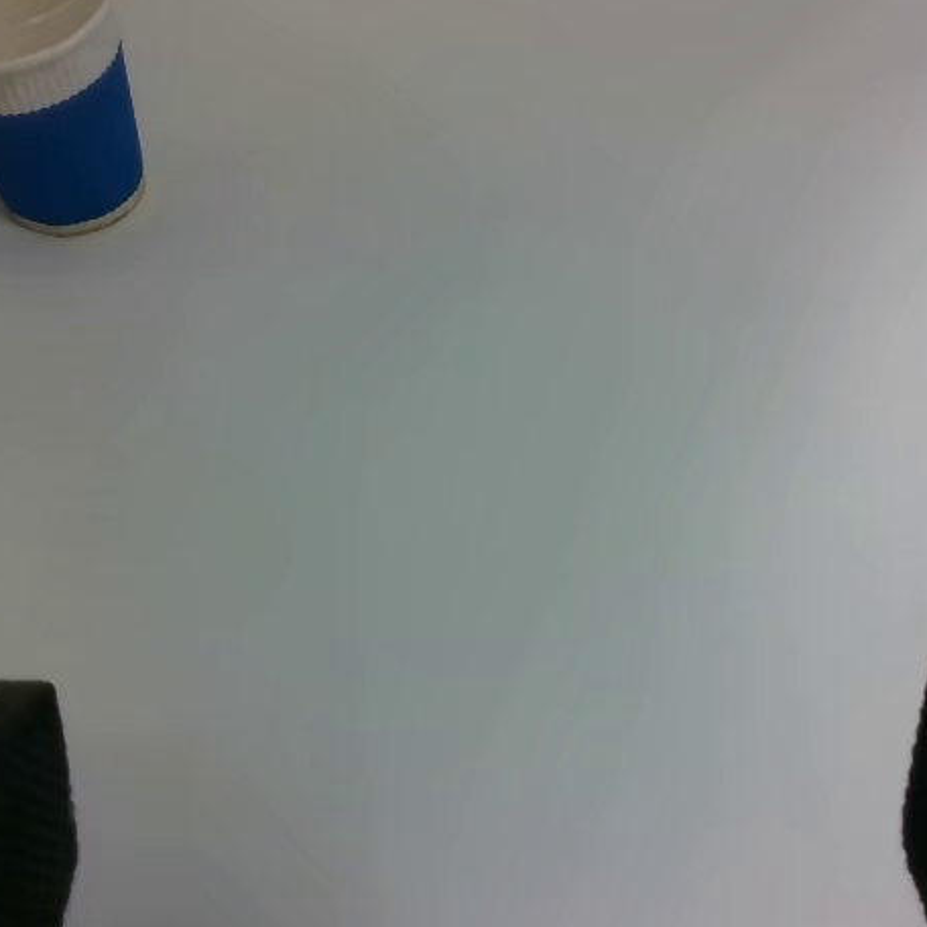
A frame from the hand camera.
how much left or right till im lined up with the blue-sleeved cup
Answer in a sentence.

The lateral offset of the blue-sleeved cup from the gripper fingertips is 14.7 centimeters left.

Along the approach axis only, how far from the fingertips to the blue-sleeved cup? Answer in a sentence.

The fingertips would draw even with the blue-sleeved cup after a forward move of 33.5 centimeters.

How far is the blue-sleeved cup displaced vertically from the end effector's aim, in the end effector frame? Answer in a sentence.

From the hand camera's perspective, the blue-sleeved cup is offset from the gripper centerline by 4.6 centimeters up.

